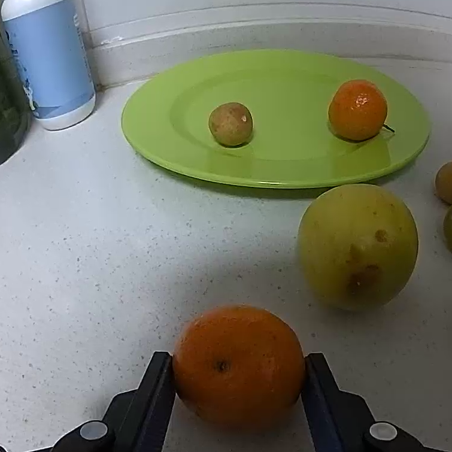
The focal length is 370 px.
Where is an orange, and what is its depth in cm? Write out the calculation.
Position in the image: (239, 366)
Endpoints: (172, 368), (304, 368)
Apparent size = 304 - 172 = 132 px
Physical size ~ 3.9 cm
Distance from the camera = focal length * physical size / apparent size = 370 * 3.9 / 132 = 10.9 cm
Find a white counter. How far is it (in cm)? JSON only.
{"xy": [15, 282], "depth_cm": 16.9}
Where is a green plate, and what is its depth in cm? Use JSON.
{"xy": [182, 102], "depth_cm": 26.2}
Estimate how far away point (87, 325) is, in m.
0.151
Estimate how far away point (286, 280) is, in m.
0.162
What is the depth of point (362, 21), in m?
0.325
